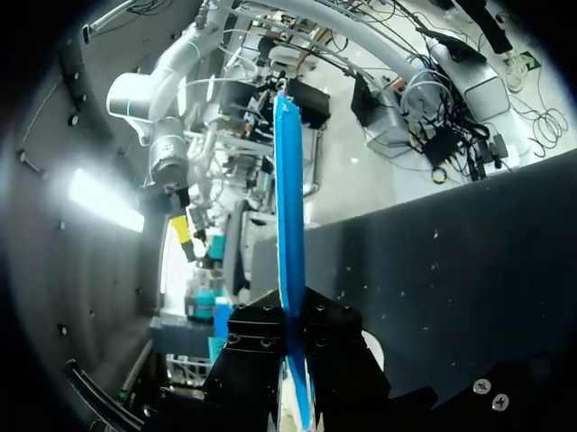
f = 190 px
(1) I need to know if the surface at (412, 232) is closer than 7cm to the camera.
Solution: No
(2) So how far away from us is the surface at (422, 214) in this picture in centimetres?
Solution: 15
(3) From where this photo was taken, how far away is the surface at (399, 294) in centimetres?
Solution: 16
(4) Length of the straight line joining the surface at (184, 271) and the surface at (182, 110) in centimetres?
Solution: 399
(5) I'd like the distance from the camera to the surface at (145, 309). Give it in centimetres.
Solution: 359
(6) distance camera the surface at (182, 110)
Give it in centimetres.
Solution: 315
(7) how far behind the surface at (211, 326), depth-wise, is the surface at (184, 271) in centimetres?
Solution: 280
